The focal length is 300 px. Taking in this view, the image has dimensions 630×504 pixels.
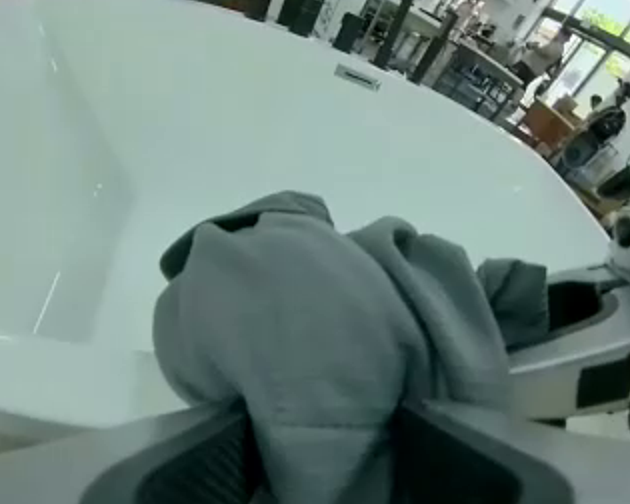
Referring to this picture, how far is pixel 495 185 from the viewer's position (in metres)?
0.845

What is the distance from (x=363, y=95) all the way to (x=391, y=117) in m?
0.091

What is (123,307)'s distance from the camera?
0.572 m

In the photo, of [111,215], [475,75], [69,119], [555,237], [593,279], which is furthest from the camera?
[475,75]

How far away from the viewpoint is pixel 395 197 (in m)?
0.837

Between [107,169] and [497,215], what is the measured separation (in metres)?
1.148

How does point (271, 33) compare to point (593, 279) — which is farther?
point (271, 33)

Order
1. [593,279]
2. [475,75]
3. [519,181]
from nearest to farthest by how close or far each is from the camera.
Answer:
[593,279] → [519,181] → [475,75]

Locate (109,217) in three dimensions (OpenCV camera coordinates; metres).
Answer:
(-0.486, -0.082, 0.634)

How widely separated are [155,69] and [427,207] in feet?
2.608

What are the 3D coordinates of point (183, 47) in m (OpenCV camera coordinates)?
(-0.270, -0.414, 0.515)

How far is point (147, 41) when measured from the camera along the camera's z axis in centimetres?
49.0

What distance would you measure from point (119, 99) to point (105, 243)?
0.321 m

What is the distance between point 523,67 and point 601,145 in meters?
1.972

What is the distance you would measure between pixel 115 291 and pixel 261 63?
0.572 metres

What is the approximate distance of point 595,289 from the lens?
12.8 centimetres

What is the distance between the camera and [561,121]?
2.737 meters

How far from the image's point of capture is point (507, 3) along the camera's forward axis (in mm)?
5171

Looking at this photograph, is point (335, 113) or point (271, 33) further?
point (335, 113)

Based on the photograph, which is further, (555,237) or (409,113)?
(555,237)

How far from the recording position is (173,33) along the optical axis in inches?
19.40

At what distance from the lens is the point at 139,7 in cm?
44.5

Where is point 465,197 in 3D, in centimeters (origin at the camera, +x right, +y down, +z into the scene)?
(46.6, -17.2, 86.6)
